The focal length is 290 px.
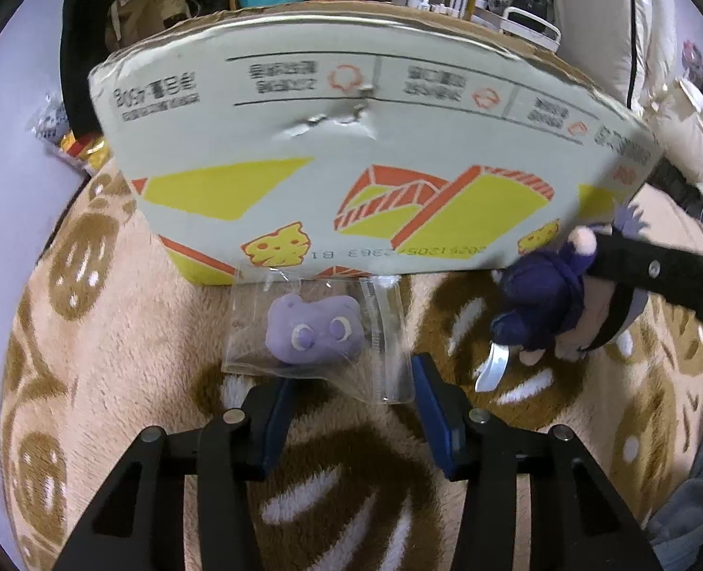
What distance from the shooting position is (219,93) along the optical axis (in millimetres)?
111

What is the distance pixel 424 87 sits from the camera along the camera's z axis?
12.2 centimetres

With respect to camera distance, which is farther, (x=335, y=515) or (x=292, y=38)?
(x=335, y=515)

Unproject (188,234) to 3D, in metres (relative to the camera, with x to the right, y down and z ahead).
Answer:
(-0.125, -0.039, 0.195)

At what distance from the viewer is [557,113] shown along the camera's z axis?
0.126 m

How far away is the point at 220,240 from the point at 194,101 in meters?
0.116

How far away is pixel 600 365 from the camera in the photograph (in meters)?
0.238

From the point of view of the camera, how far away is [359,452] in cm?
21.3

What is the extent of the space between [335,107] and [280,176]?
0.182ft

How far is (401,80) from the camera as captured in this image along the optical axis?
11.8 centimetres

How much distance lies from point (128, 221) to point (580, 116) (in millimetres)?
507

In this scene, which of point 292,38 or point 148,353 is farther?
point 148,353

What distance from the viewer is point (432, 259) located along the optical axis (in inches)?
10.16

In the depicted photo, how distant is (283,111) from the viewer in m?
0.128

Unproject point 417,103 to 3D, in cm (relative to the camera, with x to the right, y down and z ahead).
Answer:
(3.4, -9.7, 13.1)

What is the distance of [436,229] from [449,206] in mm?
25

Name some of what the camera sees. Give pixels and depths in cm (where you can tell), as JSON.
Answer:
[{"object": "cardboard box", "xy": [360, 166], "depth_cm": 16.6}, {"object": "doll", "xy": [549, 303]}, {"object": "clear plastic bag", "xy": [312, 334]}]

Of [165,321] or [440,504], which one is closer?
[440,504]
